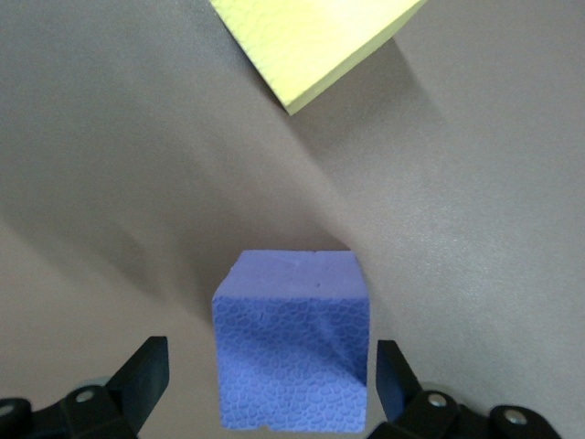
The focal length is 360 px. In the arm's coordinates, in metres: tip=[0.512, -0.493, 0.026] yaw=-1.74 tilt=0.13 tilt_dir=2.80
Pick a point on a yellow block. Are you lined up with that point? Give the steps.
Yellow block: at (302, 43)
Spot straight below the gripper: (273, 357)
Error right in the image ~ 0.016 m
Error up in the image ~ 0.126 m
Image right, in the arm's axes = (cos(yaw), sin(yaw)) = (cos(-1.74), sin(-1.74)) = (-0.168, -0.986)
Image up, in the arm's axes = (-sin(yaw), cos(yaw)) = (0.986, -0.168)
Move = error right * image right + error up * image up = 0.016 * (-0.168, -0.986) + 0.126 * (0.986, -0.168) = (0.122, -0.037) m
New position = tip + move = (0.512, -0.493) + (0.122, -0.037) = (0.634, -0.530) m
Length of the move = sqrt(0.122**2 + (-0.037)**2) = 0.127 m
Lined up (within 0.02 m)? 0.127 >= 0.02, so no
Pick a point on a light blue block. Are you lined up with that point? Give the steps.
Light blue block: at (291, 310)
Spot straight below the gripper: (273, 357)
Error right in the image ~ 0.011 m
Error up in the image ~ 0.037 m
Image right, in the arm's axes = (cos(yaw), sin(yaw)) = (cos(-1.74), sin(-1.74)) = (-0.168, -0.986)
Image up, in the arm's axes = (-sin(yaw), cos(yaw)) = (0.986, -0.168)
Move = error right * image right + error up * image up = 0.011 * (-0.168, -0.986) + 0.037 * (0.986, -0.168) = (0.035, -0.017) m
New position = tip + move = (0.512, -0.493) + (0.035, -0.017) = (0.547, -0.510) m
Length of the move = sqrt(0.035**2 + (-0.017)**2) = 0.039 m
Lined up (within 0.02 m)? 0.039 >= 0.02, so no
